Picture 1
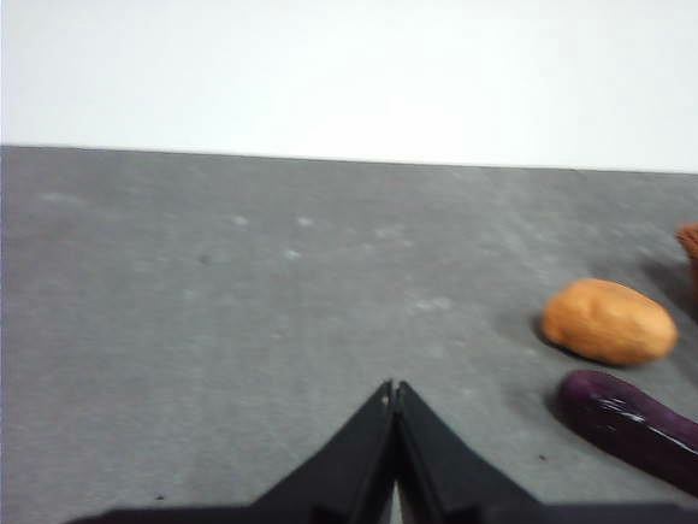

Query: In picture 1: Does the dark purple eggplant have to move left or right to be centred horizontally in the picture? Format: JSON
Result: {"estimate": "left"}
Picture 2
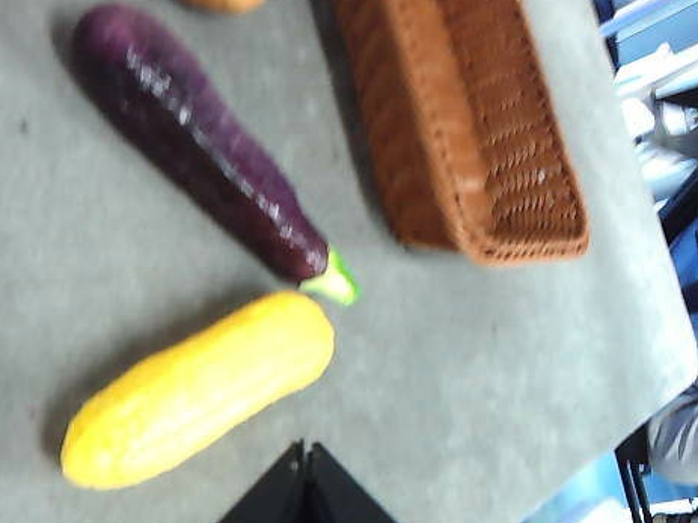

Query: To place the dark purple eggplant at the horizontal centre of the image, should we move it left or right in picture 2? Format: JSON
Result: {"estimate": "right"}
